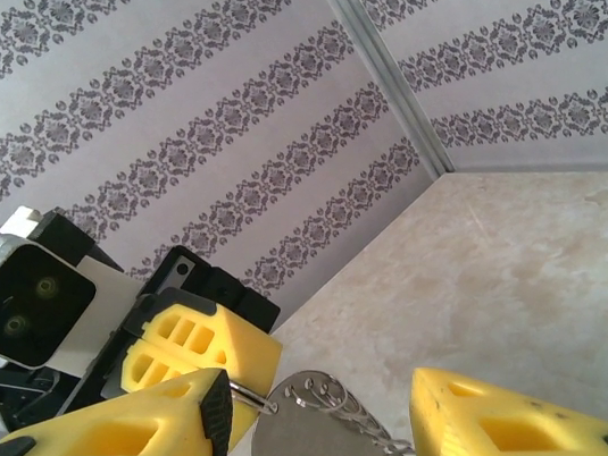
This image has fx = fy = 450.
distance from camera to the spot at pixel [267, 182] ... 824 mm
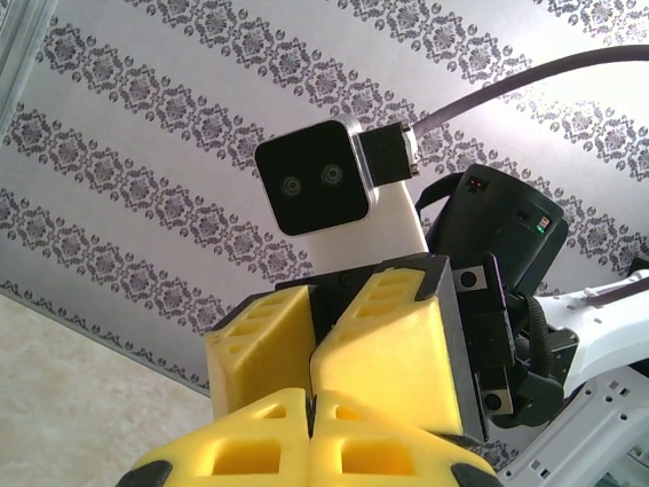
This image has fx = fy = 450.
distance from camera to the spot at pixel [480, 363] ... 171 mm
